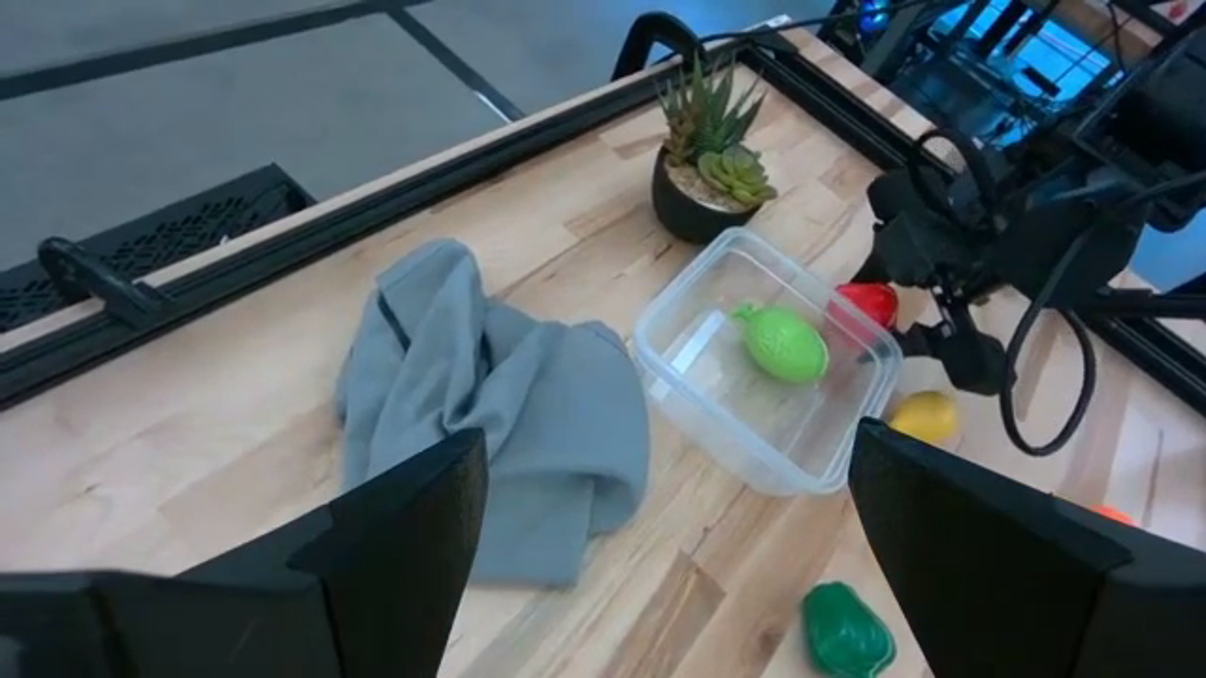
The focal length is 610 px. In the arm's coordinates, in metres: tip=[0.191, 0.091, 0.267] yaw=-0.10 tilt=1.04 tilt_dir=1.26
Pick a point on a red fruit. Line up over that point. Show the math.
Red fruit: pixel (865, 306)
Spot straight below the gripper: below the image
Error right in the image ~ 0.282 m
Error up in the image ~ 0.282 m
Image right, in the arm's axes = (cos(yaw), sin(yaw)) = (cos(-0.10), sin(-0.10)) = (0.995, -0.100)
Image up, in the arm's axes = (-sin(yaw), cos(yaw)) = (0.100, 0.995)
Move = error right * image right + error up * image up = 0.282 * (0.995, -0.100) + 0.282 * (0.100, 0.995) = (0.309, 0.252) m
New position = tip + move = (0.191, 0.091) + (0.309, 0.252) = (0.500, 0.343) m
Distance to move = sqrt(0.309**2 + 0.252**2) = 0.399 m
Already lined up (within 0.02 m)? 0.399 >= 0.02, so no
